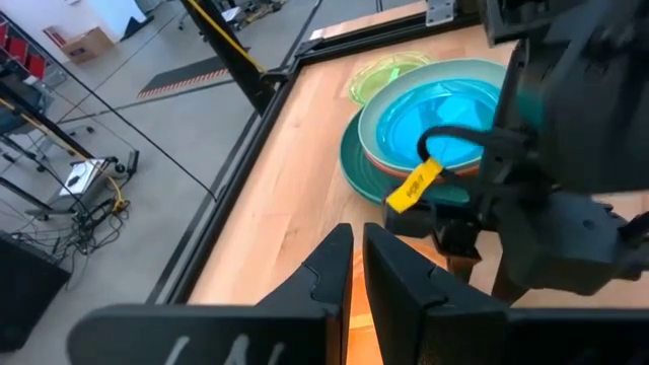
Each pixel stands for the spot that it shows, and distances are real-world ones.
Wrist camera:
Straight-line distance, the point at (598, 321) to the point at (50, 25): 738.3 centimetres.
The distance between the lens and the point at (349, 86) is 64.1 centimetres.
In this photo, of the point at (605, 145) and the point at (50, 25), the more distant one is the point at (50, 25).
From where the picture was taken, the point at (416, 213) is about 22.7 centimetres away.
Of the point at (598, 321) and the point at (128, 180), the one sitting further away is the point at (128, 180).
